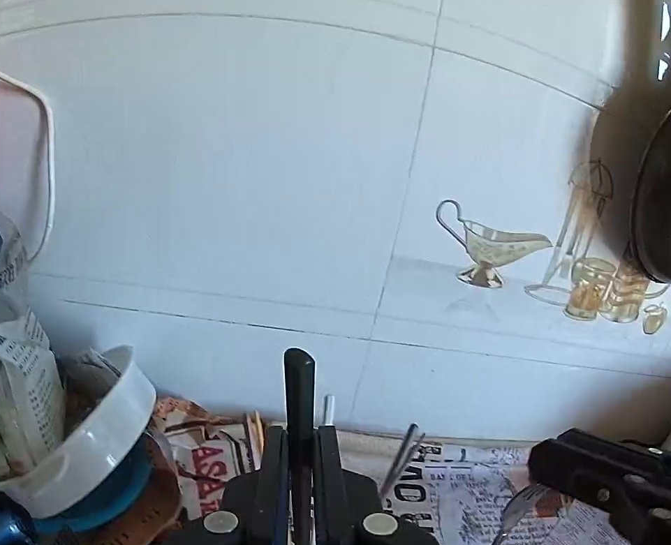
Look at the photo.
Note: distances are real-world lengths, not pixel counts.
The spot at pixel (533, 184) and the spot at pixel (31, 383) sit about forty-seven centimetres from each other.
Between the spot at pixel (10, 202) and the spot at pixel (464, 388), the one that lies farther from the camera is the spot at pixel (464, 388).
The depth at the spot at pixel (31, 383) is twenty-five centimetres.
